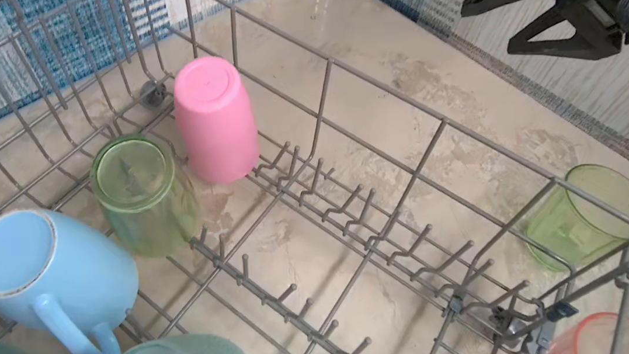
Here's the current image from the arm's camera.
- Mirror the photo across its vertical centre line. From the pink cup at (217, 124), which way is the light-blue mug now, left or right?
= right
- Which side of the image centre is crowded by the light-blue mug, right or left?
= left
- If you spun the picture half a turn, which of the light-blue mug or the yellow-green cup at (144, 194) would sit lower in the frame?
= the yellow-green cup
- Trimming the image from the bottom edge upward, which of the pink cup at (217, 124) or the light-blue mug stays visible longer?
= the pink cup
- After exchanging the two side halves of this picture, would the left half contain the pink cup at (217, 124)?
= no
